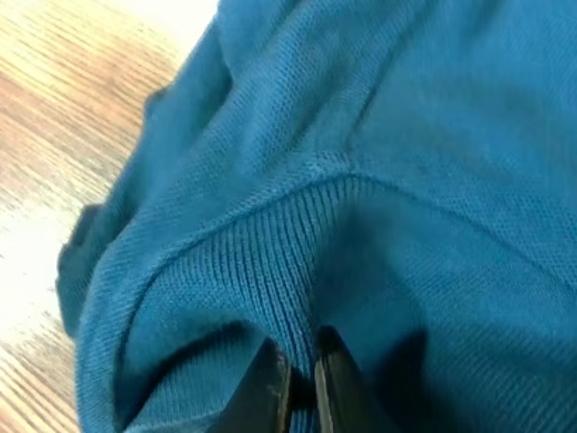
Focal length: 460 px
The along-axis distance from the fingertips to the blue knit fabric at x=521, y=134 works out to 7 cm.
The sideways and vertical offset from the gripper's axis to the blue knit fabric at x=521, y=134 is 7 cm right and 2 cm up.
